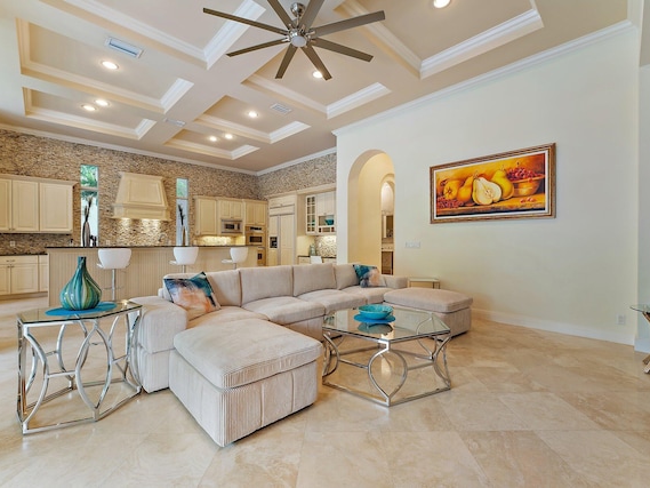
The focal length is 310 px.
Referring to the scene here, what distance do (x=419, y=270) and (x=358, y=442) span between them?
3.60 metres

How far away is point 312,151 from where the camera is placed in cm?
744

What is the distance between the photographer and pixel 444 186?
178 inches

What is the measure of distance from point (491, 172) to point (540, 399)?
290cm

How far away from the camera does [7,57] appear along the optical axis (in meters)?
3.84

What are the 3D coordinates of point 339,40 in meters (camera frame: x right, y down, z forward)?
(0.17, -2.20, 3.37)

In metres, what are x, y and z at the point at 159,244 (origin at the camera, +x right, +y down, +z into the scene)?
(-4.06, 0.00, 7.94)

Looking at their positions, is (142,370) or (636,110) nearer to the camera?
(142,370)

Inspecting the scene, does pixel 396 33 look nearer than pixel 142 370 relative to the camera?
No

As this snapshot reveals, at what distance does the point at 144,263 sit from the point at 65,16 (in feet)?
11.5

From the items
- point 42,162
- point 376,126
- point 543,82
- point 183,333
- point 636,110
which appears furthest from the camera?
point 42,162

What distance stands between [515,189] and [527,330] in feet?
5.74

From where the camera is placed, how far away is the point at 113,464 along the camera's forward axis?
1571mm

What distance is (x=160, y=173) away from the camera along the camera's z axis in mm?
7834

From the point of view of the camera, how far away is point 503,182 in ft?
12.9

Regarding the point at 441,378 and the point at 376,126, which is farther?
the point at 376,126

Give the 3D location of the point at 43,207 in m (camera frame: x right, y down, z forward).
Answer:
(-5.43, -0.71, 6.36)

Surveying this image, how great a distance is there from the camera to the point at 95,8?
3.15m

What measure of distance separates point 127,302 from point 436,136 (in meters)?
4.37

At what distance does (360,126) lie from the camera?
5663mm

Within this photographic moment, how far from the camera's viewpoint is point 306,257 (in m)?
8.02

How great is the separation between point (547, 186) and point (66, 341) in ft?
18.6

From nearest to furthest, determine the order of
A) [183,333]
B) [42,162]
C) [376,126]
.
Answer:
[183,333] → [376,126] → [42,162]
